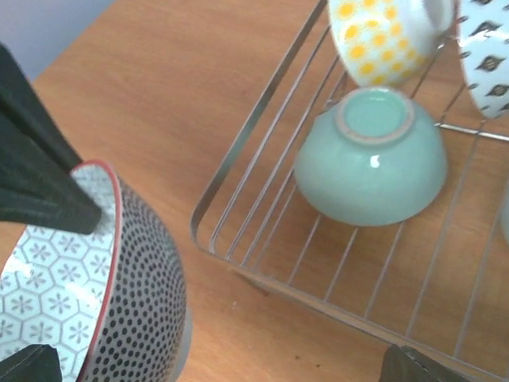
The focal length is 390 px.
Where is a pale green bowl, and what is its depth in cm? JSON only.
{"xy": [371, 165], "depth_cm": 27.4}
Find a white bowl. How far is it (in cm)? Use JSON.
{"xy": [498, 25], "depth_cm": 25.5}
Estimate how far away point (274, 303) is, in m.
0.323
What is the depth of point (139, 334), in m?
0.107
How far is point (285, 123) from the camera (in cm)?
40.9
